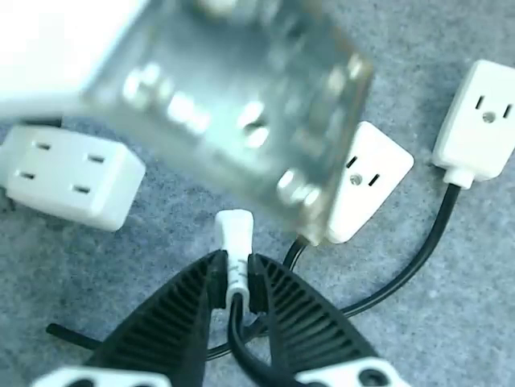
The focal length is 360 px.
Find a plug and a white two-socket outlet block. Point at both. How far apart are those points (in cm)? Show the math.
Plug: at (475, 145), depth ≈ 16.5 cm
White two-socket outlet block: at (378, 163), depth ≈ 15.9 cm
Difference in the image plane ≈ 4.6 cm
Depth difference = 16.5 − 15.9 = 0.6 cm
Total distance = √(difference in the image plane² + depth difference²) = √(4.6² + 0.6²) = 4.6 cm
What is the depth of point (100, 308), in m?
0.156
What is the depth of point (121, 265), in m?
0.160
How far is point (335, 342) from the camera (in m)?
0.087
